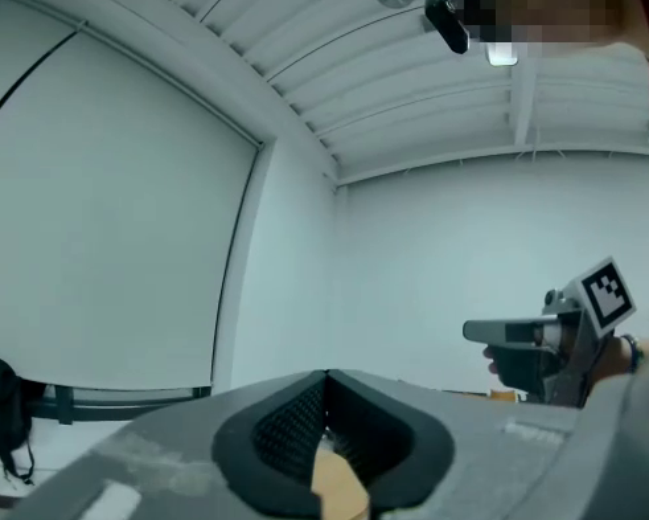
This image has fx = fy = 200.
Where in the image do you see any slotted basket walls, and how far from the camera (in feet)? I can't tell, because I don't see any slotted basket walls.
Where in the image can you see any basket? I can't see the basket here.
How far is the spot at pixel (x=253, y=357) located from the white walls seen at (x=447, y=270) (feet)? roughly 5.5 ft
